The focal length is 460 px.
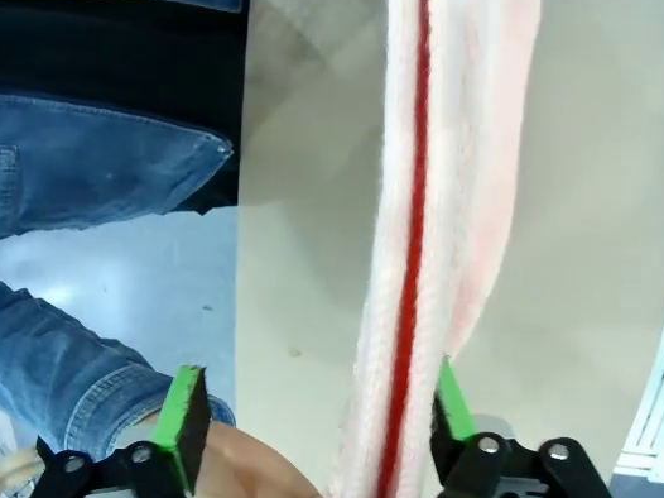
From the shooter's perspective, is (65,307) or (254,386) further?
(65,307)

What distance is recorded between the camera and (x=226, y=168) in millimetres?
644

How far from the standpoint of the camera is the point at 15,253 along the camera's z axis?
7.630 ft

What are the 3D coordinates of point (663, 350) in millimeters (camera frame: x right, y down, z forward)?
(530, 159, 584)

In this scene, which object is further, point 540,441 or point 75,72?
point 540,441

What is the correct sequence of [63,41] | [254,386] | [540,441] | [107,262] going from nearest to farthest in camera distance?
[63,41]
[540,441]
[254,386]
[107,262]

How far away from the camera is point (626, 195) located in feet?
1.501

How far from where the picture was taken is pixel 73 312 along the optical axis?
2170 millimetres

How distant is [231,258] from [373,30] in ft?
4.256

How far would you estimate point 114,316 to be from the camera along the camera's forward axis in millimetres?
2036

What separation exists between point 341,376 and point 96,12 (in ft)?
1.806

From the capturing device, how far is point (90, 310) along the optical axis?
210.2 cm

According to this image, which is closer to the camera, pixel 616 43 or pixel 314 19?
pixel 616 43

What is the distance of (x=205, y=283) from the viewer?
178.6 centimetres

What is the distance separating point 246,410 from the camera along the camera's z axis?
70.7 centimetres

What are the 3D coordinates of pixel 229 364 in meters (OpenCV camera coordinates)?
(-0.422, 0.476, 1.816)

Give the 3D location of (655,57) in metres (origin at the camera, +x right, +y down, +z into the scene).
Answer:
(0.384, -0.225, 0.411)

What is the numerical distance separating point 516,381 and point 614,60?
0.415 metres

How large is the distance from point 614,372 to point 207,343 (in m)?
1.623

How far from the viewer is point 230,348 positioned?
1797mm

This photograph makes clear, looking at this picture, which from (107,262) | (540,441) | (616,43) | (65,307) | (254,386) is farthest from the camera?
(65,307)

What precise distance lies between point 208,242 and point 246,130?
3.905ft

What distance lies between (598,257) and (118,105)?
0.565 m
